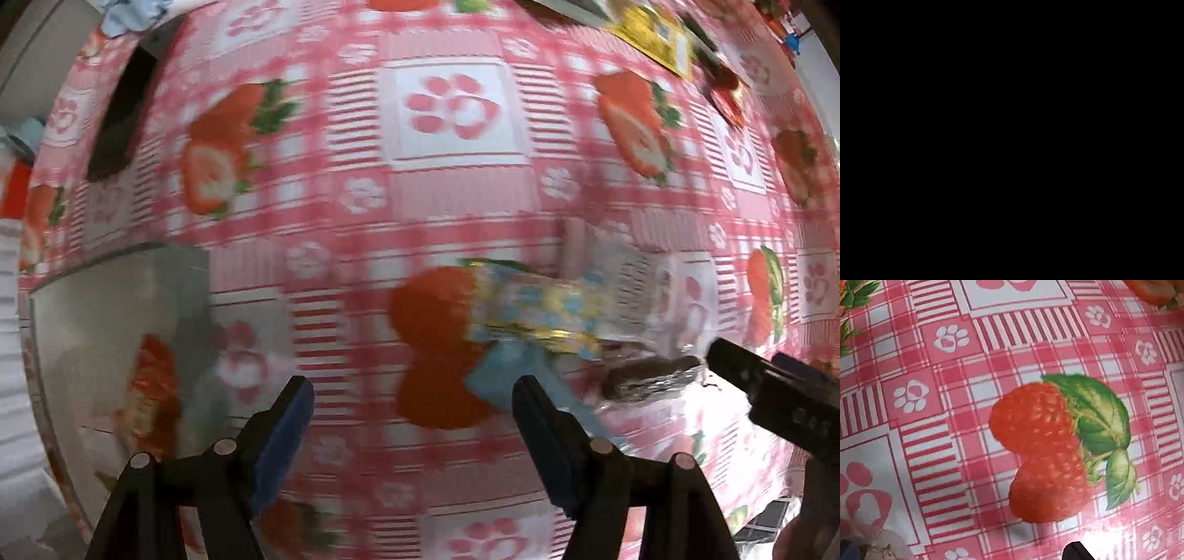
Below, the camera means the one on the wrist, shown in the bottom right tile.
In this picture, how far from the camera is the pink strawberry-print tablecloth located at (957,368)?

0.128 m

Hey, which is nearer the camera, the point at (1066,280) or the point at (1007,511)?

the point at (1007,511)

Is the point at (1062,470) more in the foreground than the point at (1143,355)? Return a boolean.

true

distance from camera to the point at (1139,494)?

0.137 m

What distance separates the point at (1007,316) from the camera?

0.138 m

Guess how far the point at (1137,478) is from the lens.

0.138 m

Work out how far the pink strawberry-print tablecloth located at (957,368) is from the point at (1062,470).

0.078 m

